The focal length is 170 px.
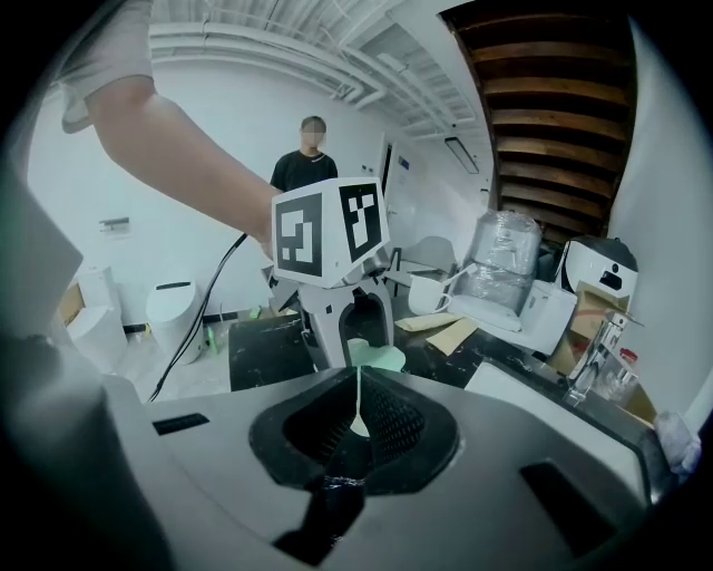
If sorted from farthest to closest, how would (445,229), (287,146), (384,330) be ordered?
(445,229) > (287,146) > (384,330)

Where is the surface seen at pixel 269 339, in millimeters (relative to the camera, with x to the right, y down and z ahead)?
(-139, 87, 249)

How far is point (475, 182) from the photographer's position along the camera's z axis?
3.248m

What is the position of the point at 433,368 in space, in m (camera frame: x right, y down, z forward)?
(0.124, 0.130, 0.235)

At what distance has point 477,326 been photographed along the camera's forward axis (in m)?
0.372

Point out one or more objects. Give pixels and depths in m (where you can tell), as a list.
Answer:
- soap (372, 357)
- pale wrapper (359, 428): 0.145 m

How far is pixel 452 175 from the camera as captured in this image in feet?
9.222

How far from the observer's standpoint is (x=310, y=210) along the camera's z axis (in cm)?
10.1

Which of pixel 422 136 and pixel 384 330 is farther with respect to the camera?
pixel 422 136

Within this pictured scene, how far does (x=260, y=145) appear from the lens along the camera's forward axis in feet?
3.978

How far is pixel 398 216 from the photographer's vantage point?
2468 mm

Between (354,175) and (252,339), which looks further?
(354,175)

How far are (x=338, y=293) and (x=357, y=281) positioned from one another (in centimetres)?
2.0

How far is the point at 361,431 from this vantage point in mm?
143

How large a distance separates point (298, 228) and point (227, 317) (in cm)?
206.2

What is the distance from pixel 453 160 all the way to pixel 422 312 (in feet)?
12.836

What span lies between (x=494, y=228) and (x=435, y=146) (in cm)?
246.3

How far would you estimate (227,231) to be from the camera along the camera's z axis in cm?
136.5
